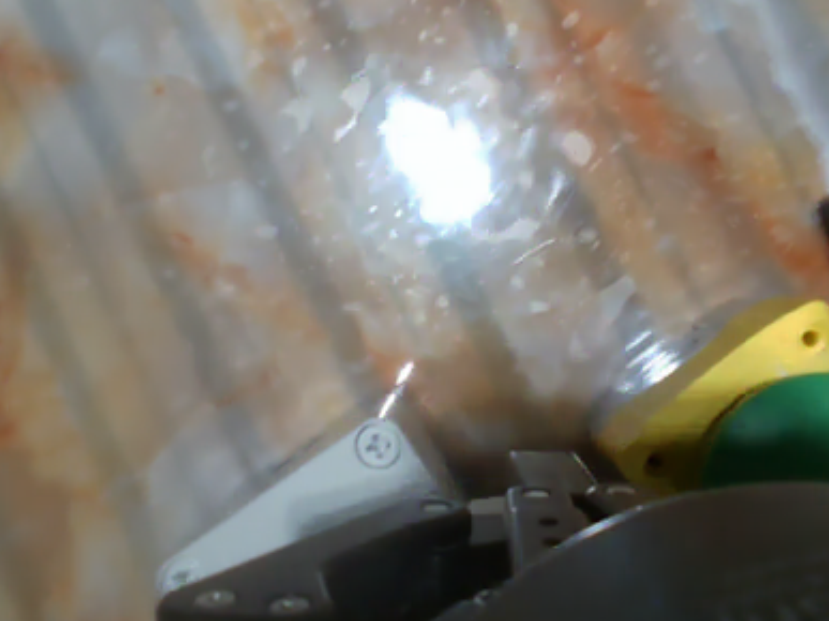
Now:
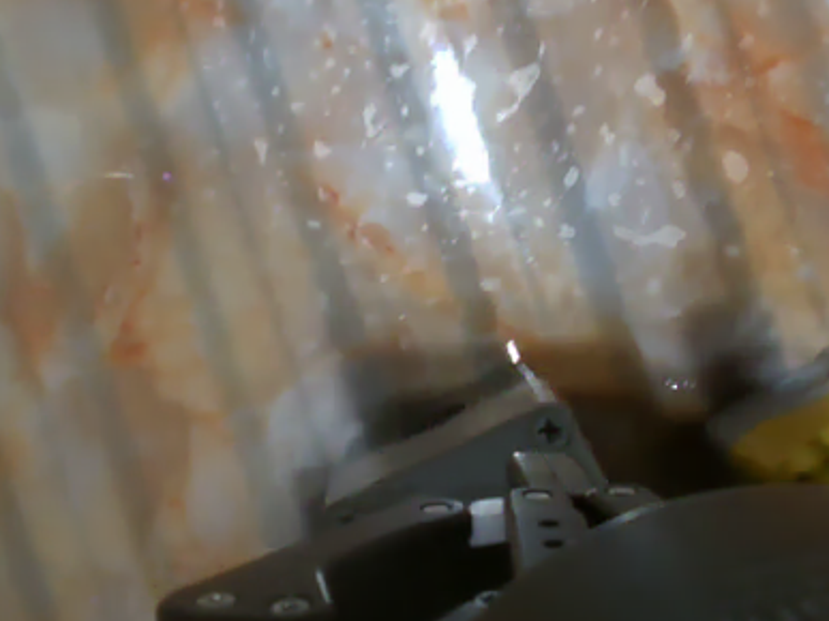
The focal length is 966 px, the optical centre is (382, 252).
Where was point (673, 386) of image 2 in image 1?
[551, 382]
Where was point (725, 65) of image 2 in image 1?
[552, 46]
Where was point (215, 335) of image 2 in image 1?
[84, 401]
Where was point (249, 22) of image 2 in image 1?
[78, 80]
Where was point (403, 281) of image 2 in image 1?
[266, 317]
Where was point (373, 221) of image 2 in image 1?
[228, 261]
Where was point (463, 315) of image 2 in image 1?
[331, 343]
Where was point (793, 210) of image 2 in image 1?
[648, 182]
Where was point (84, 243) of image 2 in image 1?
out of view
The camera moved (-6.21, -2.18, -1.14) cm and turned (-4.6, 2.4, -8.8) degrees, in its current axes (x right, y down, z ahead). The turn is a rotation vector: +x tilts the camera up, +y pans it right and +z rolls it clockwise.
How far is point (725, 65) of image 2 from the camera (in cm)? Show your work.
Same point in image 1: (552, 46)
Lens distortion: small
Corrected for the turn = (552, 46) rotated by (4.6, -2.4, 8.8) degrees = (549, -9)
Shift in x = 549 − 725 = -176 px
Pixels from centre = 549 − 382 = 167 px
Depth = (focal length × move right − pixels from centre × move ahead) / shift = (966 × (-6.21) − 167 × (-1.14)) / (-176) = (-5998.86 − (-190.38)) / (-176) = -5808.48 / (-176) = 33.0 cm
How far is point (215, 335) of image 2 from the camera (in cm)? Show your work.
Same point in image 1: (84, 401)
Lens distortion: small
Corrected for the turn = (84, 401) rotated by (4.6, -2.4, 8.8) degrees = (28, 274)
Shift in x = 28 − 215 = -187 px
Pixels from centre = 28 − 382 = -354 px
Depth = (focal length × move right − pixels from centre × move ahead) / shift = (966 × (-6.21) − (-354) × (-1.14)) / (-187) = (-5998.86 − 403.56) / (-187) = -6402.42 / (-187) = 34.2 cm
